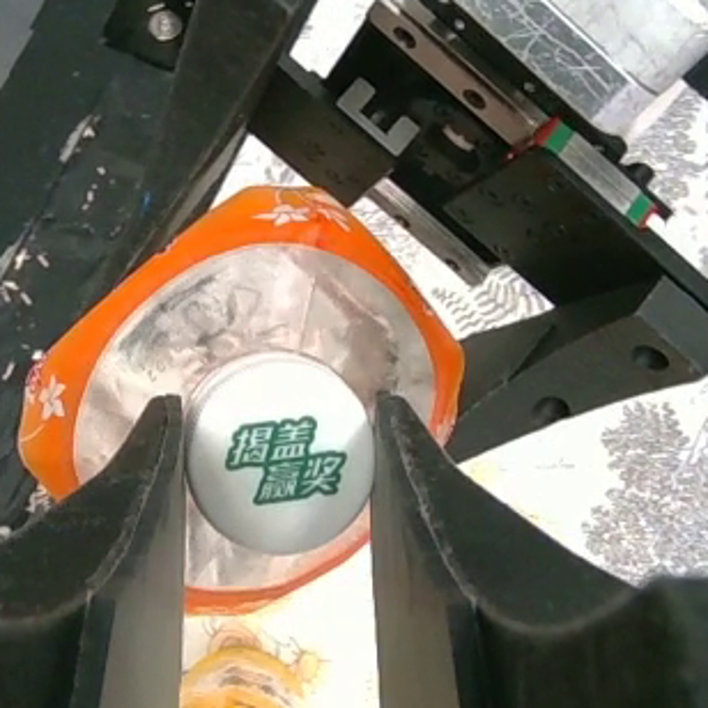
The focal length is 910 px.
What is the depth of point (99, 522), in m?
0.092
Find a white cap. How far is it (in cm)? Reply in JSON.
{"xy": [281, 442], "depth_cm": 13.7}
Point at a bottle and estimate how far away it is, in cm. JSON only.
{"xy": [276, 316], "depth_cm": 18.0}
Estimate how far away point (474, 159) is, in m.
0.213
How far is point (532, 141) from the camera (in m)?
0.188
